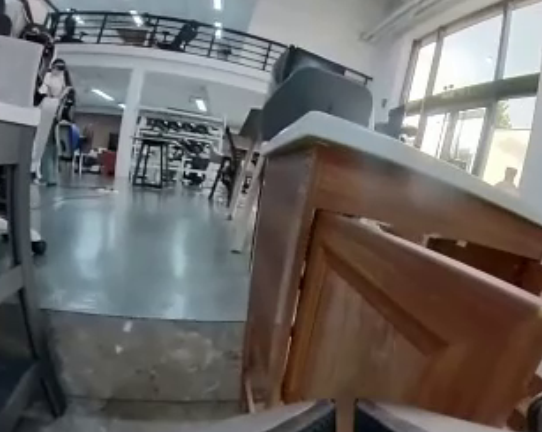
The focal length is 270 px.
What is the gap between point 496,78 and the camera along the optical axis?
295.8cm

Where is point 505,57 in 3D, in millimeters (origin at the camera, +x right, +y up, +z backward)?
(3260, 2622, -2841)

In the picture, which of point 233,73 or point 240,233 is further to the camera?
point 233,73

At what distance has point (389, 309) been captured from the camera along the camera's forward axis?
15.4 cm

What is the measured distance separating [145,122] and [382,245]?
22.818 feet

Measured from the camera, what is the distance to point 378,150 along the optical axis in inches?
11.22

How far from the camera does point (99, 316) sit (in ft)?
2.188

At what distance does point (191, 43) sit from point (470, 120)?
6.130 m

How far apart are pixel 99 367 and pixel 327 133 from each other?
0.865 metres

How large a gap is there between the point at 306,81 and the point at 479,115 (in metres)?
3.950

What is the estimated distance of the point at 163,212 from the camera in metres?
2.350

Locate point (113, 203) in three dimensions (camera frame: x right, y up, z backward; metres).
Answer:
(-1.427, 0.146, -2.409)

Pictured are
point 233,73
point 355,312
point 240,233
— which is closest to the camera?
point 355,312

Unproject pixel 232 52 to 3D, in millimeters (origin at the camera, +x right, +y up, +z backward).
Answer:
(-1019, 3798, -6059)

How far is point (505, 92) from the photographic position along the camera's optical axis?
2.769 metres

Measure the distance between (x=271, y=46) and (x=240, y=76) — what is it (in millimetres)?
1040

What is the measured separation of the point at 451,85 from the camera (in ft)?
13.011

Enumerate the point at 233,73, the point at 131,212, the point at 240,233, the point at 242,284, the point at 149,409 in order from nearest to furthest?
1. the point at 149,409
2. the point at 242,284
3. the point at 240,233
4. the point at 131,212
5. the point at 233,73

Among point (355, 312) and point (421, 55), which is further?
point (421, 55)

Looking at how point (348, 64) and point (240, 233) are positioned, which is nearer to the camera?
point (240, 233)

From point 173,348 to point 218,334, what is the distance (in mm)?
135

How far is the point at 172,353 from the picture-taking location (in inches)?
27.88

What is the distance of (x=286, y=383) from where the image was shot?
0.325 m
